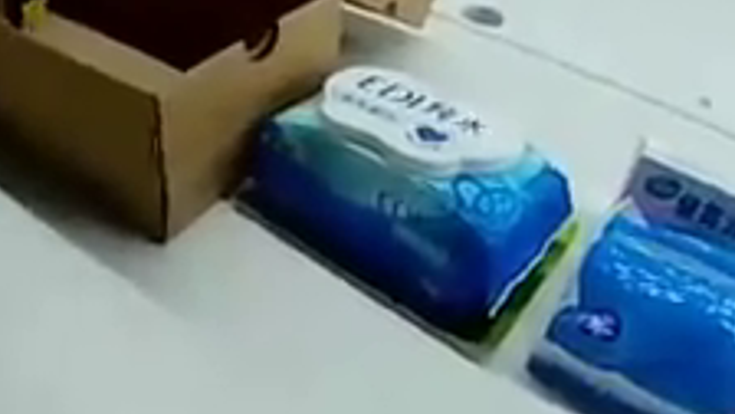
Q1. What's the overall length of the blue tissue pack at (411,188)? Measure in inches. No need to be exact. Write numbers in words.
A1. Six inches.

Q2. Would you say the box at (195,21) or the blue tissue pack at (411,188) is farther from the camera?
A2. The box.

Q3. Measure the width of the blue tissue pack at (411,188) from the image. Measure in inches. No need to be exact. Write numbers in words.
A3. Four inches.

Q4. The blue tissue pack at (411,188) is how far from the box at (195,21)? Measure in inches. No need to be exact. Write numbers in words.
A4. Nine inches.

